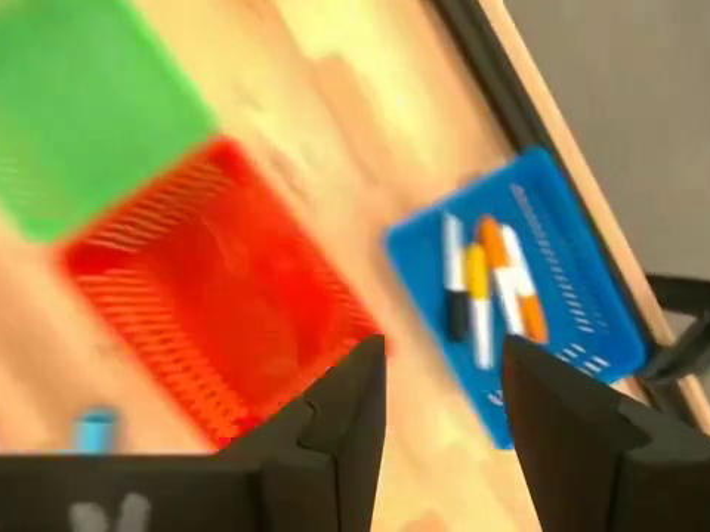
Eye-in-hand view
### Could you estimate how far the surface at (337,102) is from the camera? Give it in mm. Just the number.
320

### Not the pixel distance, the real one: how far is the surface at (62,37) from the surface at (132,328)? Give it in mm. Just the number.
183

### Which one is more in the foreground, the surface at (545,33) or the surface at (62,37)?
surface at (62,37)

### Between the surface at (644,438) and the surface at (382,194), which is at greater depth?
surface at (382,194)

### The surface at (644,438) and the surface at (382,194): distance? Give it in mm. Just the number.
278

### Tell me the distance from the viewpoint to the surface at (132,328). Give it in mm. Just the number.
273

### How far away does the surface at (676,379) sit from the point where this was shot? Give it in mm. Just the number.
310

